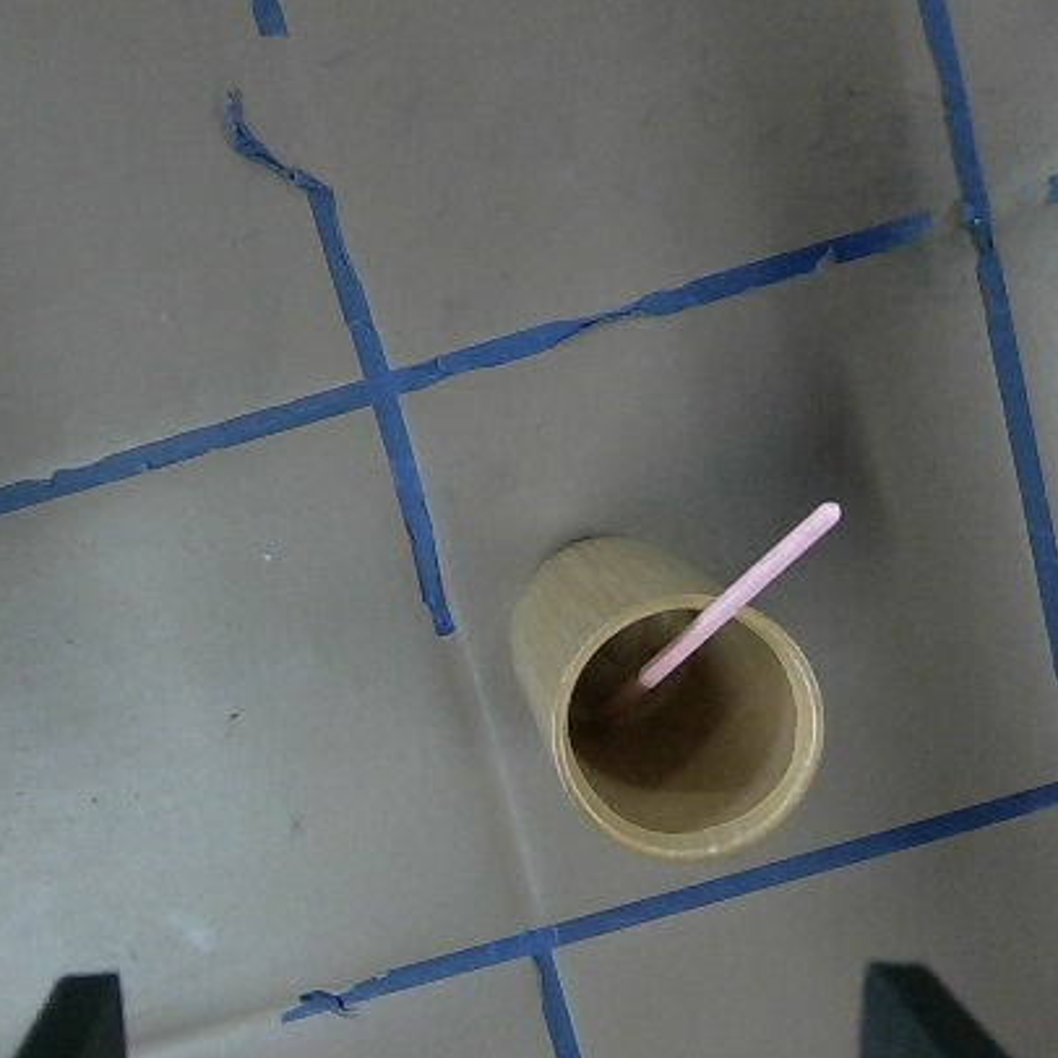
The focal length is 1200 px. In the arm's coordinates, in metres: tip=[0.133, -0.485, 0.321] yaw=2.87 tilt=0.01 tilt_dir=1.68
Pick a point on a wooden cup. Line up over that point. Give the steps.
Wooden cup: at (676, 730)
Going straight down, the gripper lands at: (425, 620)
Error right in the picture ≈ 0.092 m
Error up in the picture ≈ -0.038 m
Picture right, in the arm's axes = (cos(yaw), sin(yaw)) = (cos(2.87), sin(2.87)) = (-0.963, 0.268)
Picture up, in the arm's axes = (-sin(yaw), cos(yaw)) = (-0.268, -0.963)
Move = error right × picture right + error up × picture up = 0.092 × (-0.963, 0.268) + (-0.038) × (-0.268, -0.963) = (-0.078, 0.061) m
Goal = tip + move = (0.133, -0.485) + (-0.078, 0.061) = (0.055, -0.424) m
Length of the move = √((-0.078)² + 0.061²) = 0.099 m
Lined up already (within 0.02 m)? 0.099 ≥ 0.02, so no
